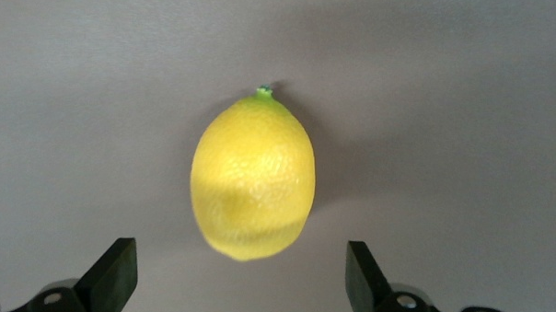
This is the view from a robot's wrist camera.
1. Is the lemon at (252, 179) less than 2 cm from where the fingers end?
No.
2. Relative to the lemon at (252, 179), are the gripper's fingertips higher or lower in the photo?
Lower.
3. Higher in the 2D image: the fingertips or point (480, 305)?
The fingertips.
